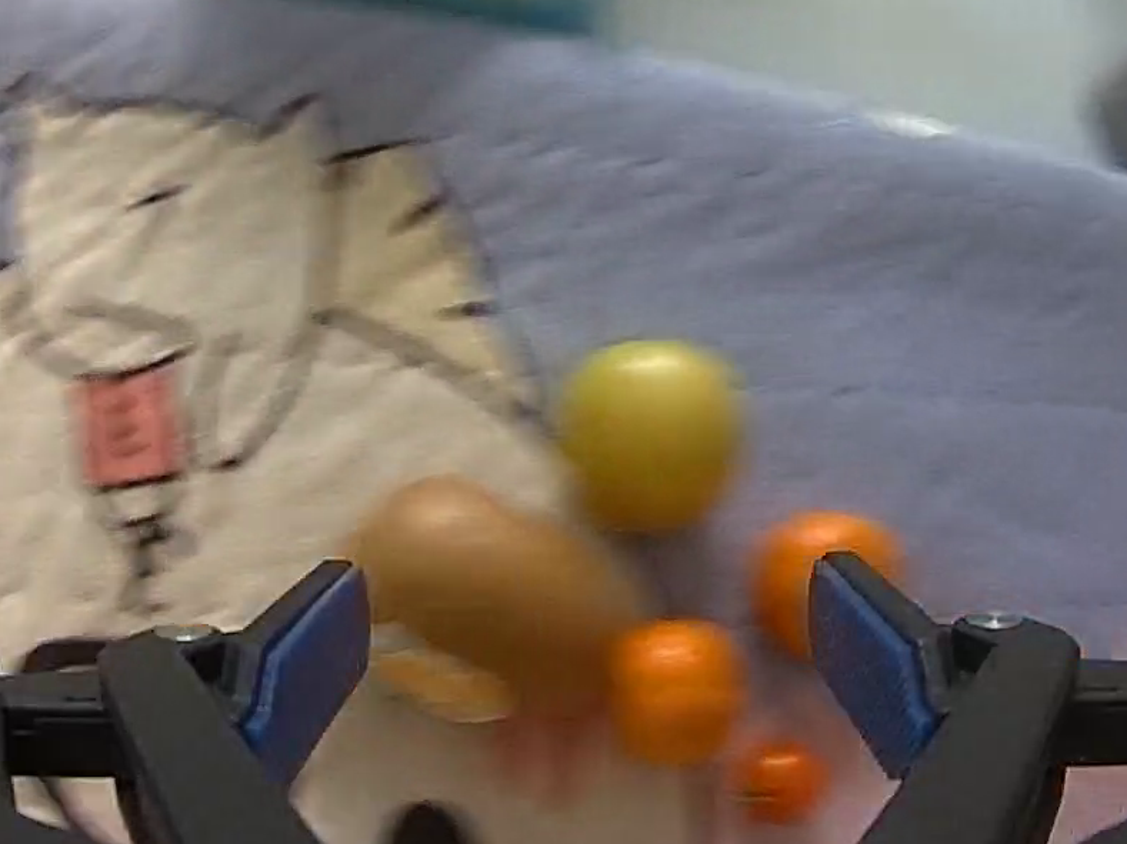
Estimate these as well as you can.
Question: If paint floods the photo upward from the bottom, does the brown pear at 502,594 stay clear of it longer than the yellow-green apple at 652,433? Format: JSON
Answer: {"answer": "no"}

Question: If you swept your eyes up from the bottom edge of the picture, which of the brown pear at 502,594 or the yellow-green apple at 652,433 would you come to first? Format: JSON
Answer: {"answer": "the brown pear"}

